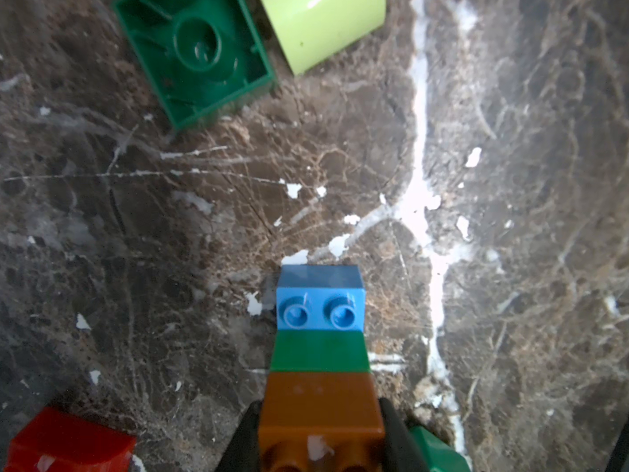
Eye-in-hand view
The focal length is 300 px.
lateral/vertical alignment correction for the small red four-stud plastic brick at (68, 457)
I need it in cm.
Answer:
11.3 centimeters to the left, 5.6 centimeters down
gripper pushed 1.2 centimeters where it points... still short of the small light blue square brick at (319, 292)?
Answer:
yep
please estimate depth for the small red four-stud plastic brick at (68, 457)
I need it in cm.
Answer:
about 13.7 centimeters
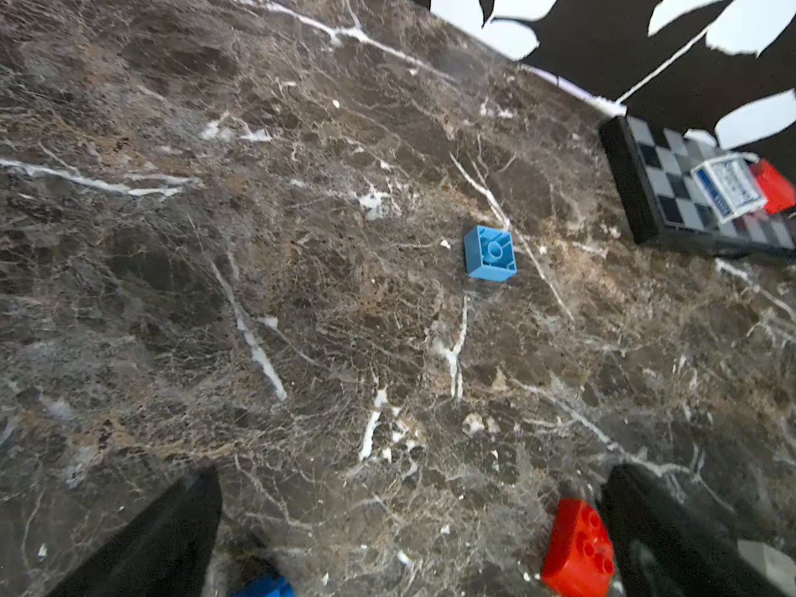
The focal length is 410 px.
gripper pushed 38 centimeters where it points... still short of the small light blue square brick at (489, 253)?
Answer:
nope
